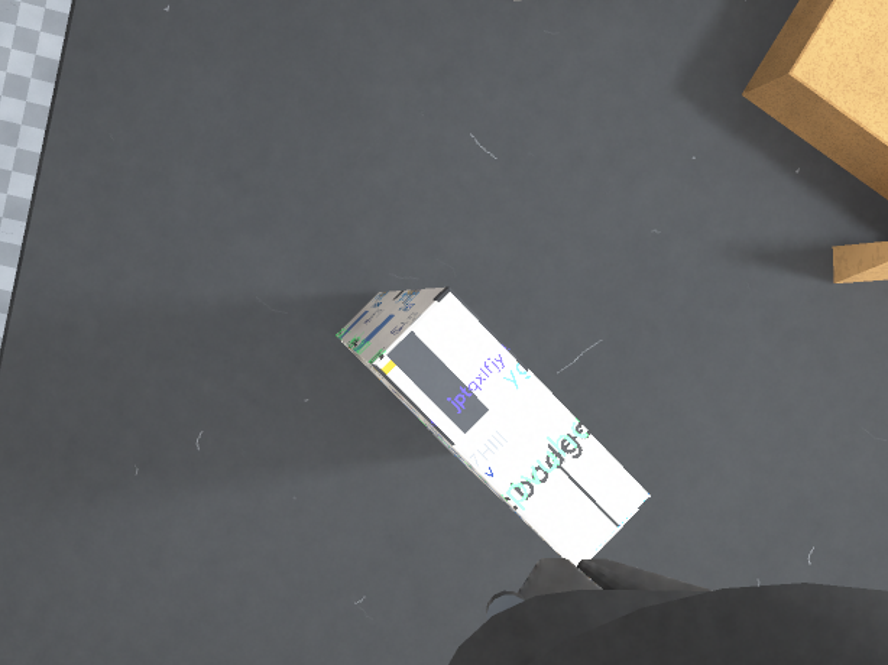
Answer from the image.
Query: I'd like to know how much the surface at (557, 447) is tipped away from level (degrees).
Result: 0
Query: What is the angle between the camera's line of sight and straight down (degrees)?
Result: 10
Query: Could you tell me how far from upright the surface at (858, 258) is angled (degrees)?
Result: 0
